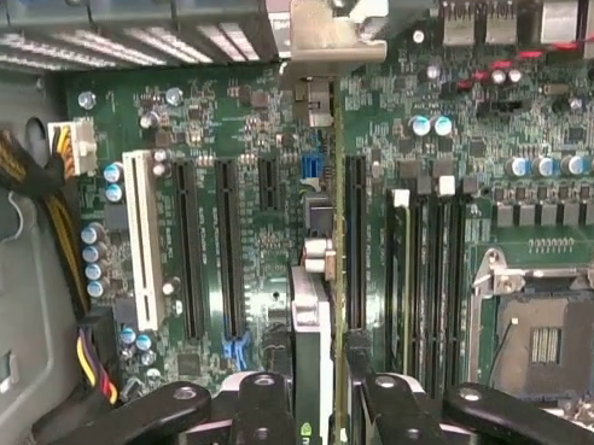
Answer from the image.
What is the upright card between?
The black gripper fingers
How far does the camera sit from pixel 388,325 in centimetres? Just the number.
24.3
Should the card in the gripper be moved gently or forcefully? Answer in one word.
Gently
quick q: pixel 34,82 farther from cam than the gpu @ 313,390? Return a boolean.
true
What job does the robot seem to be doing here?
Installing or removing an expansion card
